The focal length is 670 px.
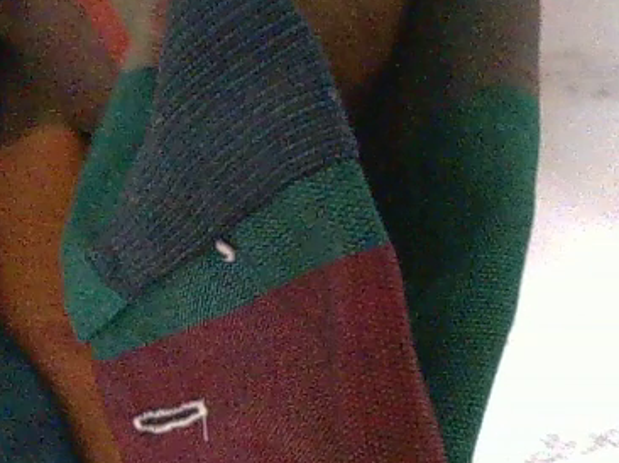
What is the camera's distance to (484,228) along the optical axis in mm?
100

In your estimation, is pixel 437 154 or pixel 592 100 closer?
pixel 437 154

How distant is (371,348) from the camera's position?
0.076m

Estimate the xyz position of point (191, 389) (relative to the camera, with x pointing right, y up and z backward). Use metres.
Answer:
(-0.019, -0.026, -0.109)

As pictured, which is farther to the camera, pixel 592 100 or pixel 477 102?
pixel 592 100

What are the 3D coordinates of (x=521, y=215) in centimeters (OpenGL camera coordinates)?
(3.3, 0.2, -10.2)

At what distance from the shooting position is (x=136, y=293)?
0.357 feet

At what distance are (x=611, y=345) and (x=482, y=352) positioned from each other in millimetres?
103

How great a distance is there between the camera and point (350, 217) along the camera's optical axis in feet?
0.261

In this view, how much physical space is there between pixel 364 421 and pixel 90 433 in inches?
3.78

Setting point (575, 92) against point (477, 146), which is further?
point (575, 92)

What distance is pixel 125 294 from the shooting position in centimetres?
11.0

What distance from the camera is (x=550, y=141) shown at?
0.170 meters

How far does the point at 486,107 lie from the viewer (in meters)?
0.109

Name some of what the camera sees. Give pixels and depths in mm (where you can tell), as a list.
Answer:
- stitched buttonhole (168, 418): 112 mm
- shirt (264, 381)

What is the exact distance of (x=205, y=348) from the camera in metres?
0.105

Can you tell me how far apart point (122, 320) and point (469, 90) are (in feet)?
0.227

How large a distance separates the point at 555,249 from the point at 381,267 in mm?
115
